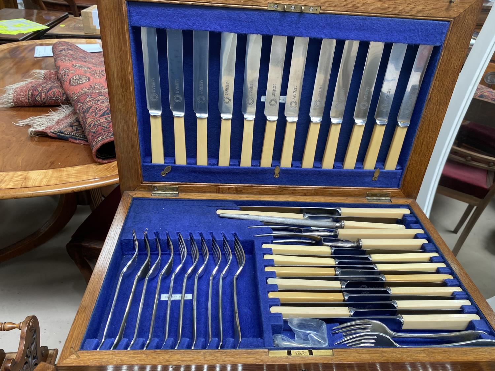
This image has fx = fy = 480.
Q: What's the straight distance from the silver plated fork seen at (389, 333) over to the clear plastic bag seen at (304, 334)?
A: The distance of the silver plated fork seen at (389, 333) from the clear plastic bag seen at (304, 334) is about 11.7 cm.
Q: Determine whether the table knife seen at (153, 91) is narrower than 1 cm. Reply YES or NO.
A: NO.
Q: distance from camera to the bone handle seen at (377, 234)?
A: The distance from the camera to the bone handle seen at (377, 234) is 77.0 cm.
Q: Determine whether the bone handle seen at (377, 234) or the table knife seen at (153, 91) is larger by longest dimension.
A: Measured along its longest side, the larger of the bone handle seen at (377, 234) and the table knife seen at (153, 91) is the table knife.
